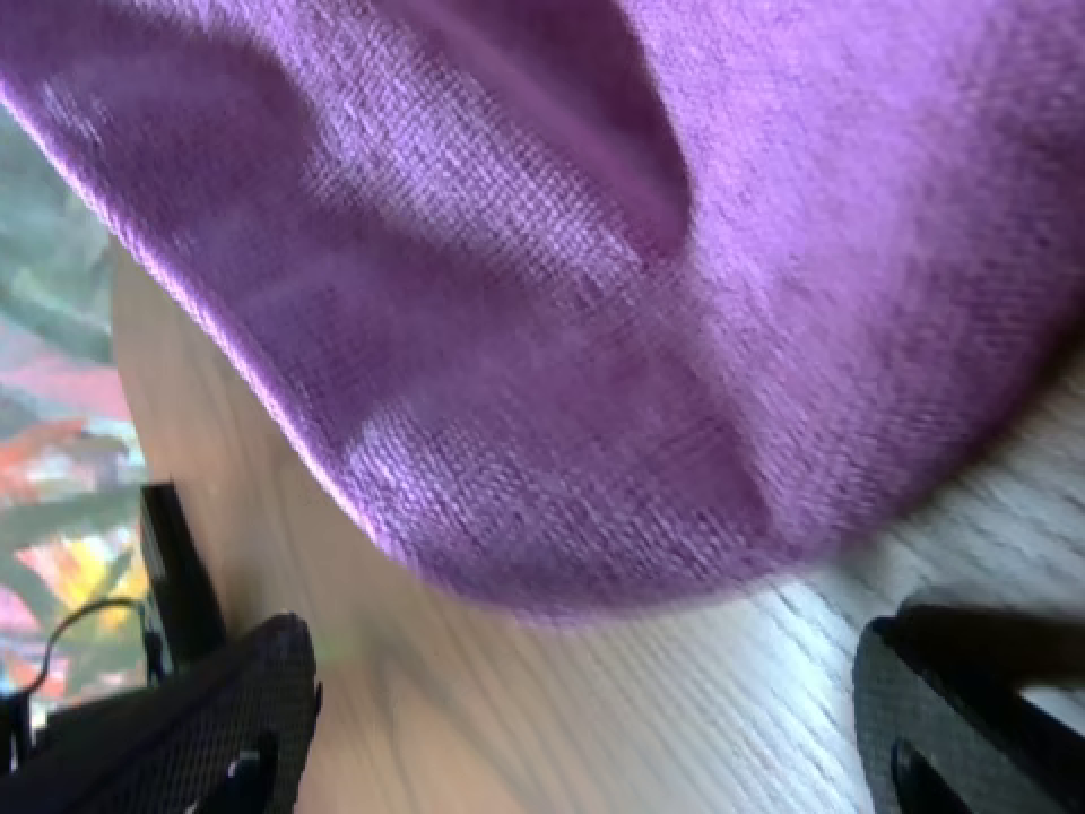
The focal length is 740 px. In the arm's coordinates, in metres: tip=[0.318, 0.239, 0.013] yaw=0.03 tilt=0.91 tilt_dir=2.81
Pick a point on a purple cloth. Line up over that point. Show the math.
Purple cloth: pixel (636, 267)
Where the gripper would land: (741, 606)
Gap right in the image ~ -0.014 m
Gap up in the image ~ 0.052 m
Image right, in the arm's axes = (cos(yaw), sin(yaw)) = (cos(0.03), sin(0.03)) = (1.000, 0.030)
Image up, in the arm's axes = (-sin(yaw), cos(yaw)) = (-0.030, 1.000)
Move = gap right * image right + gap up * image up = -0.014 * (1.000, 0.030) + 0.052 * (-0.030, 1.000) = (-0.016, 0.052) m
Goal = tip + move = (0.318, 0.239) + (-0.016, 0.052) = (0.302, 0.291) m
Length of the move = sqrt((-0.016)**2 + 0.052**2) = 0.054 m
Lined up already (within 0.02 m)? 0.054 >= 0.02, so no
